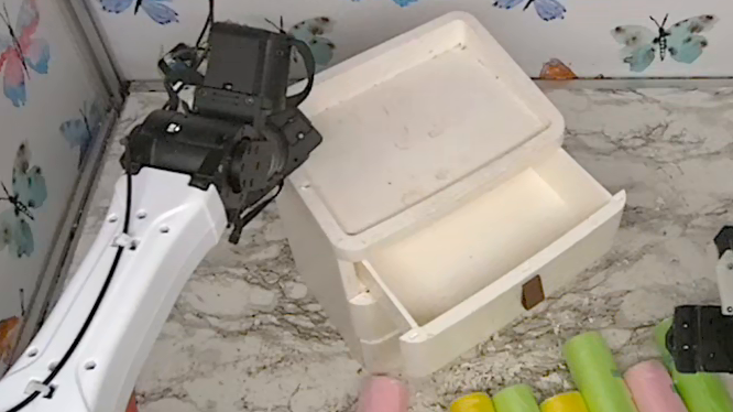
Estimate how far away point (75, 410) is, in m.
0.435
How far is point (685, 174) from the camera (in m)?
1.131
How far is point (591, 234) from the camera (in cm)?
79.7
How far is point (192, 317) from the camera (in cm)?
99.5
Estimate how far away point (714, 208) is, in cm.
109.3
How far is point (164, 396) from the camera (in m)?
0.928
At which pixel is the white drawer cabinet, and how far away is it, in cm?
(439, 182), 81.2 cm
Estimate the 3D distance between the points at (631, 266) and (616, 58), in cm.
35.7
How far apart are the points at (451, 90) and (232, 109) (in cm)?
32.6
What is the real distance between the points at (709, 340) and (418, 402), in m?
0.323
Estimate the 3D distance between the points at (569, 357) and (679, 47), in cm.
52.4
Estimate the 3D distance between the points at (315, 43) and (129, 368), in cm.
79.7
